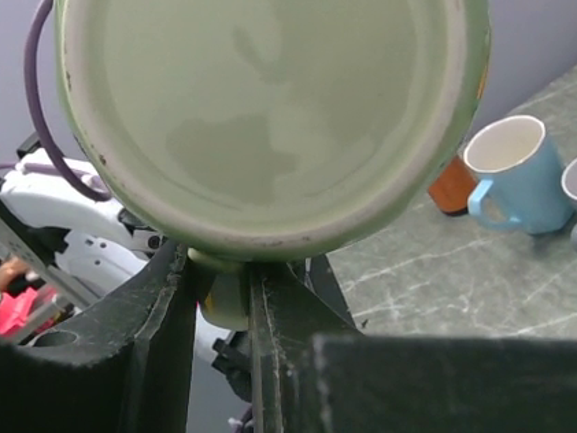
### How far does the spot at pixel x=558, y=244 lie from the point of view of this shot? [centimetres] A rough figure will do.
Roughly 58 cm.

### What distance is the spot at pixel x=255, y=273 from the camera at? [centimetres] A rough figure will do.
Roughly 11 cm.

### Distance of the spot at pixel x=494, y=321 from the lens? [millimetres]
Roughly 567 mm.

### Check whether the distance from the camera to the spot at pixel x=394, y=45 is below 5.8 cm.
No.

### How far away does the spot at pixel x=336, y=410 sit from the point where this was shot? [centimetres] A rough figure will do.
Roughly 3 cm.

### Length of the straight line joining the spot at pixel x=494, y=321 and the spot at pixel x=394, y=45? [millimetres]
Roughly 530 mm.

